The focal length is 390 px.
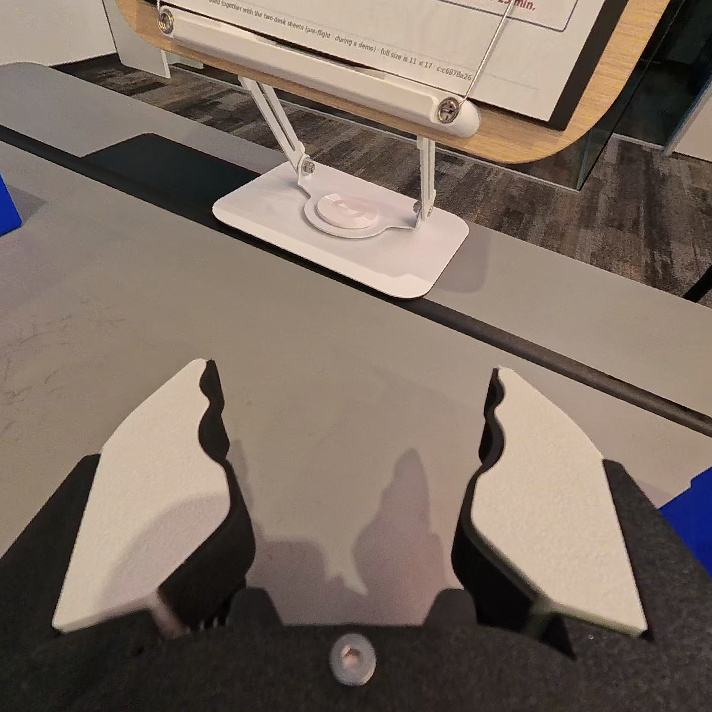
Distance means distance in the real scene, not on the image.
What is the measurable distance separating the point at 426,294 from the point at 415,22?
0.174m

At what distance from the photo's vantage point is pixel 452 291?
350 mm

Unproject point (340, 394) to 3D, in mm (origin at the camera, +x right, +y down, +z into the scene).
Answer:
(-11, 27, 258)

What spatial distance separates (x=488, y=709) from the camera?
0.041 m

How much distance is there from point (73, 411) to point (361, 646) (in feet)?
0.799

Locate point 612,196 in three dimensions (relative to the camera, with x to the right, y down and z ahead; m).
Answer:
(1.509, -0.920, 2.380)

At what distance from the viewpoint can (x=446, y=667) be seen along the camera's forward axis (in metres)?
0.044

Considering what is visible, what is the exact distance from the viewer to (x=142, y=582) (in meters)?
0.057

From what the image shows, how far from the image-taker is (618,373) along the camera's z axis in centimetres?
30.4

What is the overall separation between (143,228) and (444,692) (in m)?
0.400

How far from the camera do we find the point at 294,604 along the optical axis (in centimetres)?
17.1

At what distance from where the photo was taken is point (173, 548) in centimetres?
6.2

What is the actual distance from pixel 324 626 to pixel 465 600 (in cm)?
2.2

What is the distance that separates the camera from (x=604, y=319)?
348mm

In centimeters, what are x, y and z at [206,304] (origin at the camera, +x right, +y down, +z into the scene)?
(-11.4, -3.7, 29.9)

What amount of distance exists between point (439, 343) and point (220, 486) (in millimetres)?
248

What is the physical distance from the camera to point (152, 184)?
405 millimetres
